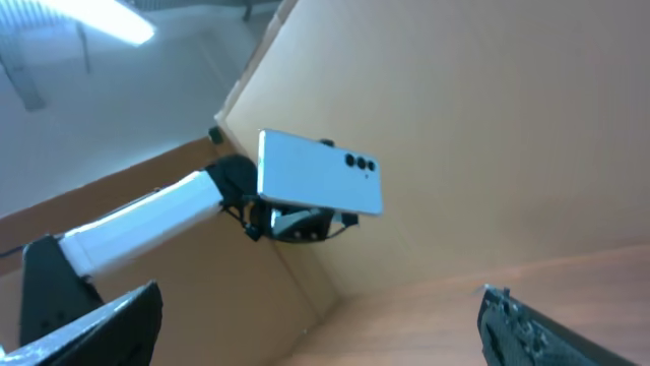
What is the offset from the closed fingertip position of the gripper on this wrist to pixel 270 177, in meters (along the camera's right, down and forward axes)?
(-0.046, -0.039, 0.206)

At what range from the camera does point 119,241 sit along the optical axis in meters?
0.372

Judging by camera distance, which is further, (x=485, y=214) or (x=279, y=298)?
(x=279, y=298)

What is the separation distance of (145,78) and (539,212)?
2901 mm

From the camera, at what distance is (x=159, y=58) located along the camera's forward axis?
276.2 centimetres

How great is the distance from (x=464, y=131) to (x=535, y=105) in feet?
0.417

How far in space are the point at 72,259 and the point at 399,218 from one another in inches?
26.58

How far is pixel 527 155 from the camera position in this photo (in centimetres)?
57.5

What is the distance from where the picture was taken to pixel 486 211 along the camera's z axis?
671 mm

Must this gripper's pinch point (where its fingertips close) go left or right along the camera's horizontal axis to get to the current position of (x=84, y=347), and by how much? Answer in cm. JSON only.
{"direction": "left", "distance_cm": 4.7}

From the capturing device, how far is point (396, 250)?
892 millimetres

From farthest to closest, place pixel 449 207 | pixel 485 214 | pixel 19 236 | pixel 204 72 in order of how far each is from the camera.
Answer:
pixel 204 72 > pixel 19 236 > pixel 449 207 > pixel 485 214

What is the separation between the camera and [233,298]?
99.7 cm

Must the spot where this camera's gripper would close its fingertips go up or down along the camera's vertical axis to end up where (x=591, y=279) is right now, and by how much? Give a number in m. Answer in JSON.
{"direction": "down", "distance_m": 0.120}

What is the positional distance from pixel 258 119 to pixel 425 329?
763 millimetres

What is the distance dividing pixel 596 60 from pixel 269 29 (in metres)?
0.701

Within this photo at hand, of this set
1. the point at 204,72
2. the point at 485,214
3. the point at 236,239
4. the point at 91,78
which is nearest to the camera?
the point at 485,214

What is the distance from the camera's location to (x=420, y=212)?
0.784 metres

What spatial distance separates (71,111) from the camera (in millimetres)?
2353

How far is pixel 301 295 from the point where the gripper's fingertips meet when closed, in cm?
108.3

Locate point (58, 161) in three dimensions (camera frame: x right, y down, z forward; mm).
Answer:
(-1804, -143, 2233)

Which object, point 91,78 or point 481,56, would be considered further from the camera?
point 91,78

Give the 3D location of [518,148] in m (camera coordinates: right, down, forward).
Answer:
(0.349, -0.059, 0.581)

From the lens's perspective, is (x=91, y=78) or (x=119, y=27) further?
(x=91, y=78)

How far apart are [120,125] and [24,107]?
567 millimetres

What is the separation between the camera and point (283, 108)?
962 mm

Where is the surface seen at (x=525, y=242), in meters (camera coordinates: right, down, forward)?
(0.399, 0.118, 0.641)
